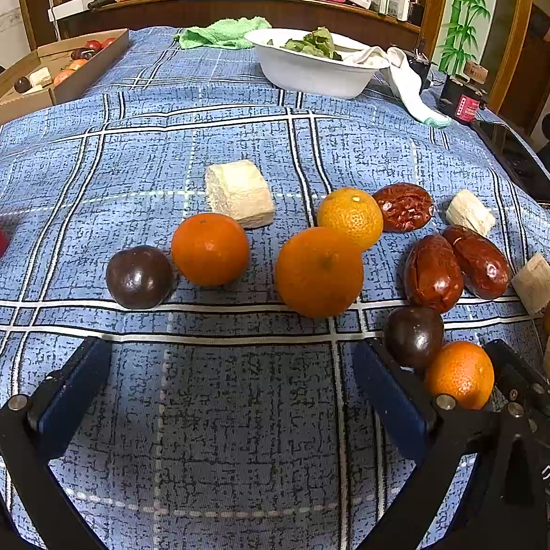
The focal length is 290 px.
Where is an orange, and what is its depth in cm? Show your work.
Pixel: (320, 266)
Opposite edges: (319, 227), (319, 317)
Size in pixels = 317 - 227 = 90 px
Actual size: about 3.4 cm
Depth = focal length * actual size / size in pixels = 290 * 3.4 / 90 = 11.0 cm
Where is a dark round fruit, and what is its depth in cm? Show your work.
Pixel: (139, 274)
Opposite edges: (132, 248), (148, 308)
Size in pixels = sqrt((148 - 132)^2 + (308 - 248)^2) = 62 px
Actual size: about 2.5 cm
Depth = focal length * actual size / size in pixels = 290 * 2.5 / 62 = 11.7 cm
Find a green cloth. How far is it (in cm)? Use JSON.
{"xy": [223, 34], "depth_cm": 35.3}
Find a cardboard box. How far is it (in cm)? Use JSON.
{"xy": [58, 53], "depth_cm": 38.1}
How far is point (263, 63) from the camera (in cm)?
24.2
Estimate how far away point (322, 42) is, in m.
0.233
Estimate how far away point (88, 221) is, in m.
0.149
